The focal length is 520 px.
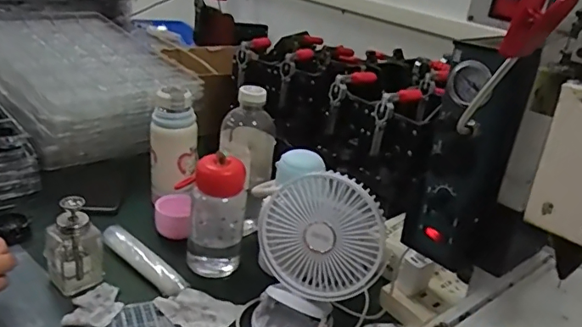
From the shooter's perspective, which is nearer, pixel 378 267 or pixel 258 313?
pixel 378 267

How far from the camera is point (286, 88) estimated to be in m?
1.00

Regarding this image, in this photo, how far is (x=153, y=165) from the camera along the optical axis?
87.8 centimetres

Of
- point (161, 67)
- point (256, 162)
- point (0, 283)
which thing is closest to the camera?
point (0, 283)

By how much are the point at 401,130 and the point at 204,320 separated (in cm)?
42.6

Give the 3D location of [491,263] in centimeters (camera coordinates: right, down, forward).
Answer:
(21.8, 10.8, 56.1)

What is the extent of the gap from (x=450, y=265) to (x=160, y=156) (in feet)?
1.68

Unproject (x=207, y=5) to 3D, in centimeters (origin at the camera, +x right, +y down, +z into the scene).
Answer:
(-22.8, -43.2, 140.9)

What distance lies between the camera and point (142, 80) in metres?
1.02

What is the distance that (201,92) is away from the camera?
3.378ft

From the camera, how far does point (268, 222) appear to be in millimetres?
641

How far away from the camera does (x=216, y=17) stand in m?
1.43

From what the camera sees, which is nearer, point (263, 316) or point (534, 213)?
point (534, 213)

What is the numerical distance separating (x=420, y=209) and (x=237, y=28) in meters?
1.03

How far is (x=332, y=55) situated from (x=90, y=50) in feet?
1.68

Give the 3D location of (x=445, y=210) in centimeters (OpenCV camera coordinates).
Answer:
(16.6, 5.1, 55.4)

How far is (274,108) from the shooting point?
1.02 meters

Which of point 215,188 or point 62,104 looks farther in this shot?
point 62,104

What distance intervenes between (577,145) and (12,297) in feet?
2.17

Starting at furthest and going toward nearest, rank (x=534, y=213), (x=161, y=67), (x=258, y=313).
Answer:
1. (x=161, y=67)
2. (x=258, y=313)
3. (x=534, y=213)

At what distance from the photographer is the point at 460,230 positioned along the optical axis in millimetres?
552

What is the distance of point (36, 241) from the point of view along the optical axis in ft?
2.60

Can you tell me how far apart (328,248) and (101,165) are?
0.58 metres
